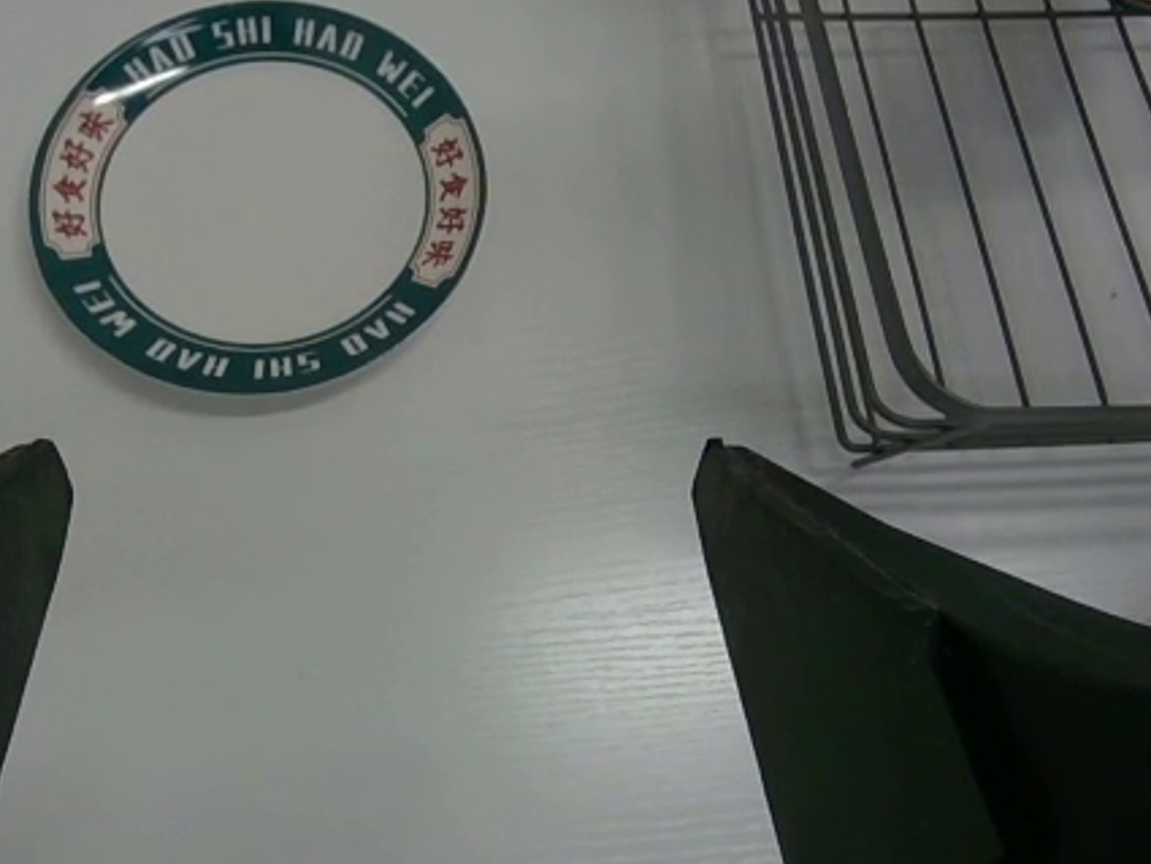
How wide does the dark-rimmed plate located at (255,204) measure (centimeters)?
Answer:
17.9
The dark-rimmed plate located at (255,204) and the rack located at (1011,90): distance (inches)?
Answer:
13.1
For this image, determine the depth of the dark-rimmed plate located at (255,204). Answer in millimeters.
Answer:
432
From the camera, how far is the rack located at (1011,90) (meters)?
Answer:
0.462
